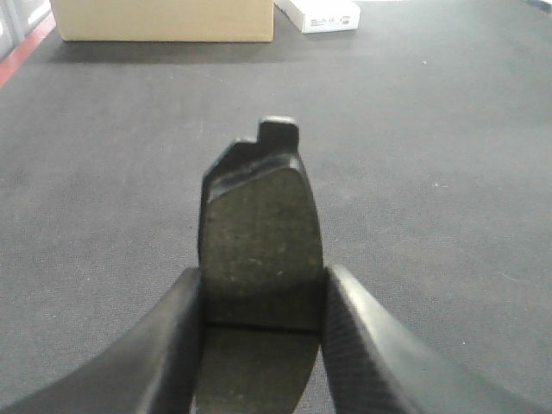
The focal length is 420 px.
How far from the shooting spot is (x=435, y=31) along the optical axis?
99.4cm

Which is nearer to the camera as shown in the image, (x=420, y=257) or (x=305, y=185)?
(x=305, y=185)

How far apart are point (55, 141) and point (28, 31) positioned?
53.2cm

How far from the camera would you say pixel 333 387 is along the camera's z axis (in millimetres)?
105

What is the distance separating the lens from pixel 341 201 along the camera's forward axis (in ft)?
1.677

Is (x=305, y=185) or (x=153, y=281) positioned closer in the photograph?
(x=305, y=185)

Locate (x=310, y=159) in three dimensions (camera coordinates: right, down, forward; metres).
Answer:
(0.063, -0.039, 0.578)

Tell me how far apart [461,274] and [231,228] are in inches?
15.05

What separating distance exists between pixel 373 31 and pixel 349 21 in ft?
0.193

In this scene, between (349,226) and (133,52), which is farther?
(133,52)

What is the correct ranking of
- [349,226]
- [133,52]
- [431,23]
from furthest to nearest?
[431,23] → [133,52] → [349,226]

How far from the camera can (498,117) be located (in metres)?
0.677

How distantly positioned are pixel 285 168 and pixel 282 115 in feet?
1.842

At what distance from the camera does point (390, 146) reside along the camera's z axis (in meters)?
0.609

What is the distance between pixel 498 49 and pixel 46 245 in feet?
3.045

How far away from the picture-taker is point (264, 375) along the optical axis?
11.8 centimetres

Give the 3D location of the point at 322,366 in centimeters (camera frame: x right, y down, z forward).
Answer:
(4.4, 13.7, 32.9)

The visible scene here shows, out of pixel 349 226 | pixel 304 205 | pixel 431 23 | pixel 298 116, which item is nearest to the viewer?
pixel 304 205

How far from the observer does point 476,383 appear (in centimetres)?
6.8

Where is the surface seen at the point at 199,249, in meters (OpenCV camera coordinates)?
(-0.018, 0.017, 0.116)

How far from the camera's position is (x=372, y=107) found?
2.297 feet

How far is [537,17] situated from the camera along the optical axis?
3.561 ft

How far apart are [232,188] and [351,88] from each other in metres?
0.687
